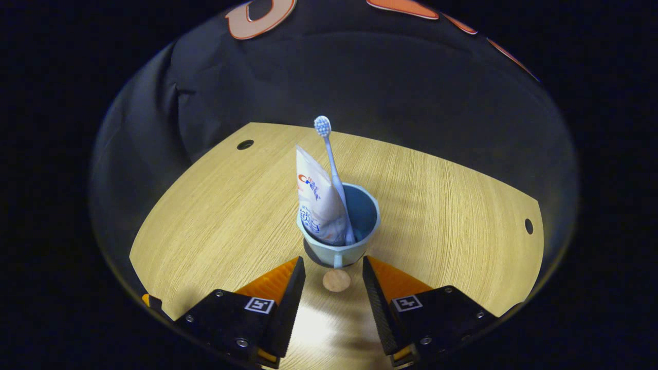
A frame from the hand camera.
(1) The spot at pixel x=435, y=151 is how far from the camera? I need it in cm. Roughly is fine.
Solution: 28 cm
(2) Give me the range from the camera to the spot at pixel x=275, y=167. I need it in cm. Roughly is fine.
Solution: 27 cm
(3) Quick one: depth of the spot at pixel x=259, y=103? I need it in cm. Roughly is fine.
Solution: 37 cm
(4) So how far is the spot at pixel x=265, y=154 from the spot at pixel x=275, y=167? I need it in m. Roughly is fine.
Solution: 0.06 m
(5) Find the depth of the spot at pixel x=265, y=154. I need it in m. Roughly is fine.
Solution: 0.31 m
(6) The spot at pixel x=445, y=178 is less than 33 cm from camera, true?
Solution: yes
